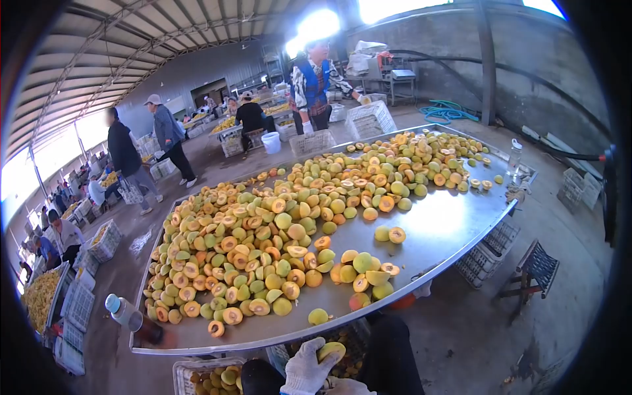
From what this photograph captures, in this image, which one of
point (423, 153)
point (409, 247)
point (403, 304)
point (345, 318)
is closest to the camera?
point (345, 318)

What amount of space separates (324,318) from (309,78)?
1629mm

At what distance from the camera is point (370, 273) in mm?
527

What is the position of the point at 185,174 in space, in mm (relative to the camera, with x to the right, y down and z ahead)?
(-1909, -320, 2670)

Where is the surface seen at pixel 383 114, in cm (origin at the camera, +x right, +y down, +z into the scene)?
(67.4, -74.6, 167.0)

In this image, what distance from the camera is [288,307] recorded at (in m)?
0.54

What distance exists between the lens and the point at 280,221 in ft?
2.61

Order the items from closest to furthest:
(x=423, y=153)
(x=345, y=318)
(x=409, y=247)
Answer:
(x=345, y=318) → (x=409, y=247) → (x=423, y=153)

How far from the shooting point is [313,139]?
170.7cm

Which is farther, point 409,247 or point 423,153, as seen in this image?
point 423,153

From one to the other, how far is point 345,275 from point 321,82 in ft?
5.05

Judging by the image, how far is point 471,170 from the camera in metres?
0.89

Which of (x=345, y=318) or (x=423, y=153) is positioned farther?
(x=423, y=153)

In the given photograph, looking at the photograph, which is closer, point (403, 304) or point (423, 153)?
point (403, 304)

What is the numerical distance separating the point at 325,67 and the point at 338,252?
1.48 metres

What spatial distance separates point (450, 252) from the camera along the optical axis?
56.7cm

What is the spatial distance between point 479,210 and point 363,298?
701 mm

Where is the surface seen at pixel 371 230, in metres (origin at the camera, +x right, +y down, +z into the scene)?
(0.241, 0.136, 0.761)

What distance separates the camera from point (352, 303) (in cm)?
52.1

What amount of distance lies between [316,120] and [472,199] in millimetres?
1647

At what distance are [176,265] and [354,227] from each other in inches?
29.41

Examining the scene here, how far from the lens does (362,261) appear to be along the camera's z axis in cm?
56.1

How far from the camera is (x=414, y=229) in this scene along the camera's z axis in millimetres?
715
